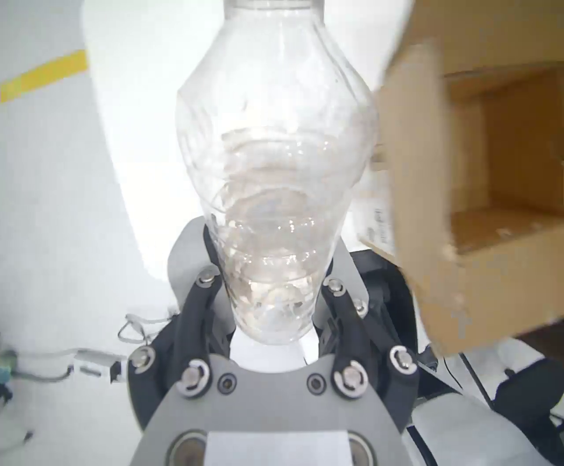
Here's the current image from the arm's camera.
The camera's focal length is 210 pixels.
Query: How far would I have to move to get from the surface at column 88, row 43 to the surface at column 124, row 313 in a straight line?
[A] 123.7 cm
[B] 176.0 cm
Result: A
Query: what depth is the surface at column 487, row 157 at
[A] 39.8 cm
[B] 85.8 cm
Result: A
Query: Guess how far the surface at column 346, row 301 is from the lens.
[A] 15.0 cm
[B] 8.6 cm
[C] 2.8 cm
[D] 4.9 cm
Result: B
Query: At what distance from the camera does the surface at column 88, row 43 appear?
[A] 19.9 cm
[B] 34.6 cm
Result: B
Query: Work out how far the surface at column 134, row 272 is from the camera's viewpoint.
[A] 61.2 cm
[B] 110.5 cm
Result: B
